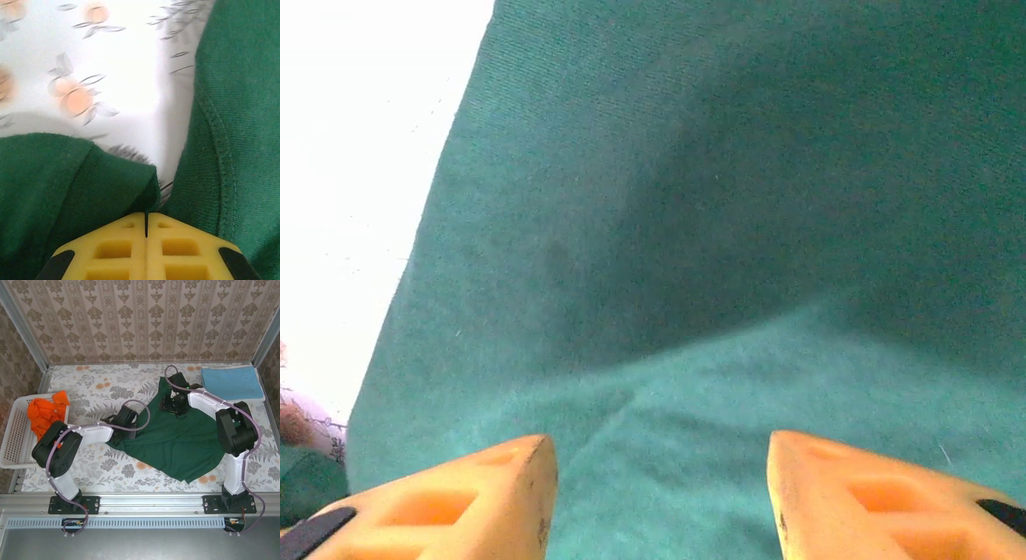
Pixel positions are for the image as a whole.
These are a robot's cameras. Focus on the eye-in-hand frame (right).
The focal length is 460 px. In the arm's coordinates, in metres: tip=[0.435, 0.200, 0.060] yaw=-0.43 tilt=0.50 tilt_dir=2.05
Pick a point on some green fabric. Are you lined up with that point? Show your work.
Green fabric: pixel (746, 176)
Going straight down, the gripper lands at: (715, 386)
Offset right in the image: about 0.009 m
Offset up in the image: about 0.058 m
Image right, in the arm's axes = (cos(yaw), sin(yaw)) = (cos(-0.43), sin(-0.43)) = (0.909, -0.417)
Image up, in the arm's axes = (-sin(yaw), cos(yaw)) = (0.417, 0.909)
Move = offset right * image right + offset up * image up = 0.009 * (0.909, -0.417) + 0.058 * (0.417, 0.909) = (0.032, 0.049) m
Target = tip + move = (0.435, 0.200) + (0.032, 0.049) = (0.467, 0.249) m
Distance to move = sqrt(0.032^2 + 0.049^2) = 0.059 m
Lined up (within 0.02 m)? 0.059 >= 0.02, so no
